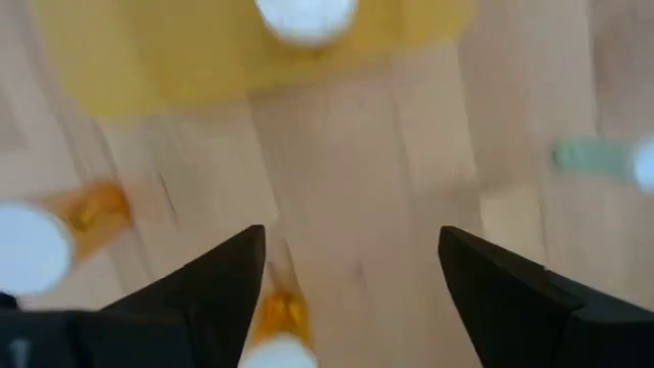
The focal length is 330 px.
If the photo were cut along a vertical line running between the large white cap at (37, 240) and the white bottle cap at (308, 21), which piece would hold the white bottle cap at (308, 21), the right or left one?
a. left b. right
b
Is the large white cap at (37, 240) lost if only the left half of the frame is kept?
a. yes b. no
b
